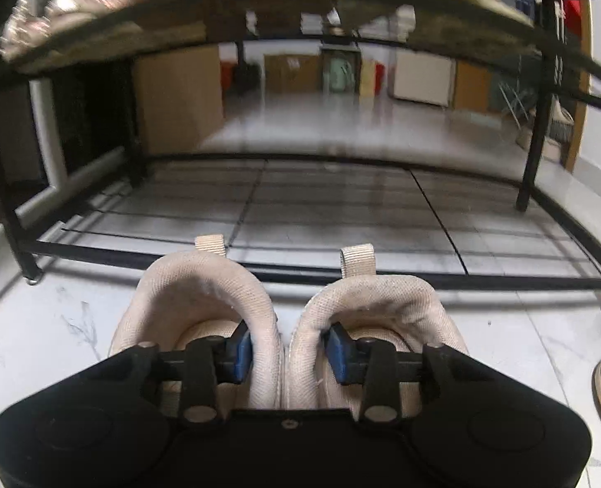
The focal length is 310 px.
Is it the case that the spot at pixel column 487, row 24 lies farther from the camera than the spot at pixel column 291, row 51? Return a boolean.
Answer: False
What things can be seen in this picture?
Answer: A pair of beige shoes, a black metal rack, a black gripper, a tiled floor and some cardboard boxes in the background are in view.
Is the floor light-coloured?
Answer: Yes, the floor is white and shiny.
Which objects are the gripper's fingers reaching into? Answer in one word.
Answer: Shoes
Does the black shoe rack near column 407, row 280 lie farther from the camera than the spot at pixel column 88, row 264? Return a boolean.
Answer: False
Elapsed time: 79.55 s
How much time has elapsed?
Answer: 79.55 s
